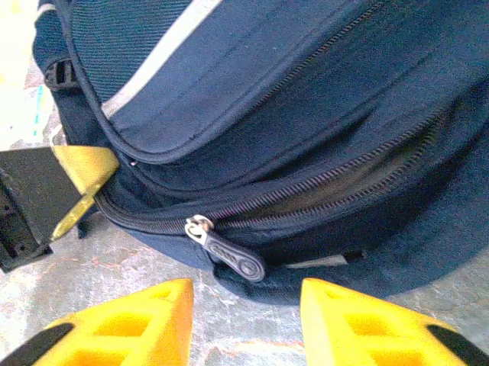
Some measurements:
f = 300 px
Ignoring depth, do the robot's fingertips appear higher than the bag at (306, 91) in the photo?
No.

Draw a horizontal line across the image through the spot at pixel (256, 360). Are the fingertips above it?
Yes.

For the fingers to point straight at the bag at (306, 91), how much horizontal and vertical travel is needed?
2.7 cm to the right / 4.9 cm up.

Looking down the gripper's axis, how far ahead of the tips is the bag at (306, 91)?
7.3 cm.

